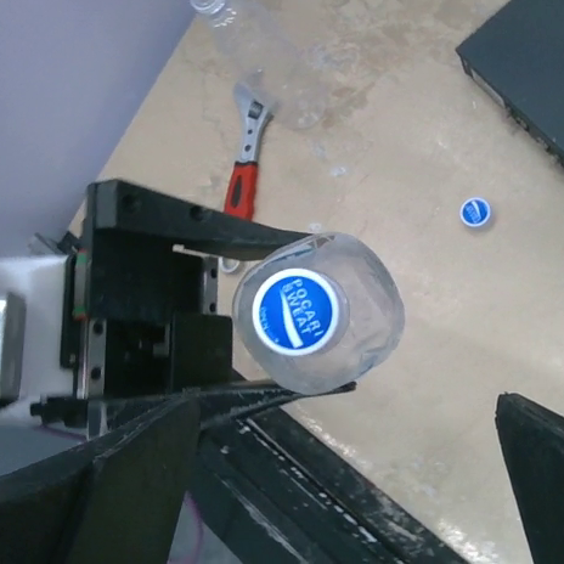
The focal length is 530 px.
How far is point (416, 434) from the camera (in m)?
0.506
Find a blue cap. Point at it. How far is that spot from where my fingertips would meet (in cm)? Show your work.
Where the fingertips would meet: pixel (347, 408), depth ≈ 14.6 cm
Blue cap: pixel (294, 315), depth ≈ 17.6 cm
Forward = object depth − fingertip depth = 17.6 − 14.6 = 3.0 cm
Right of the fingertips ≈ -1.8 cm
Down from the fingertips ≈ -2.4 cm
Distance = √(forward² + right² + down²) = √(3.0² + (-1.8)² + (-2.4)²) = 4.2 cm
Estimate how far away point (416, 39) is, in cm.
58.8
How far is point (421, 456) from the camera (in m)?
0.501
